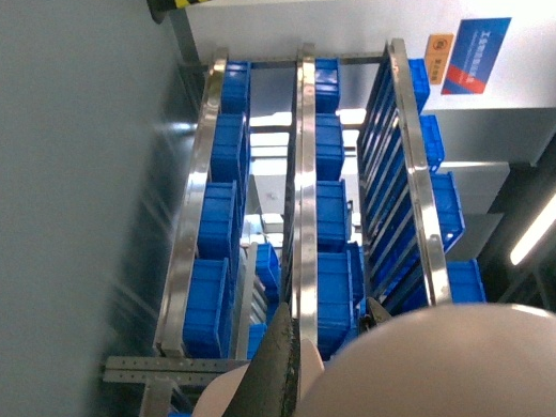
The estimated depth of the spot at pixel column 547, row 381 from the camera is 5.9 cm.
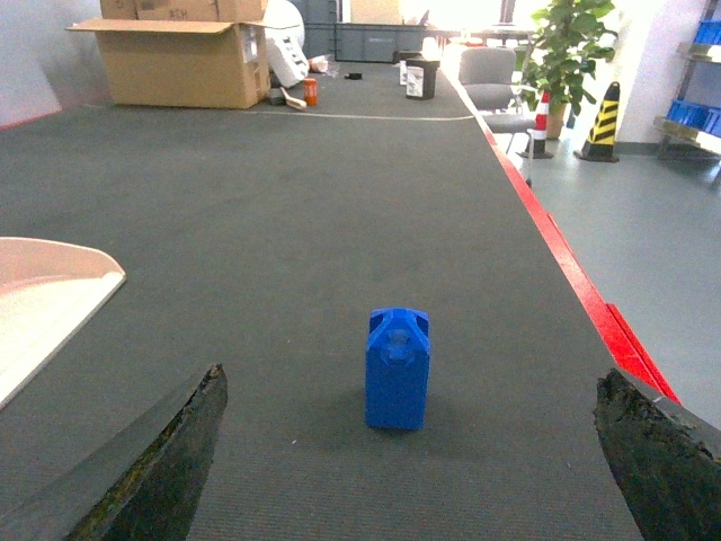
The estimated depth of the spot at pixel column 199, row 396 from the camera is 8.5 cm.
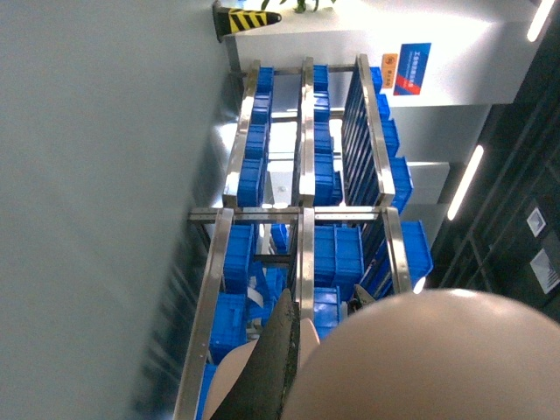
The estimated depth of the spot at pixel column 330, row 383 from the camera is 6.5 cm.
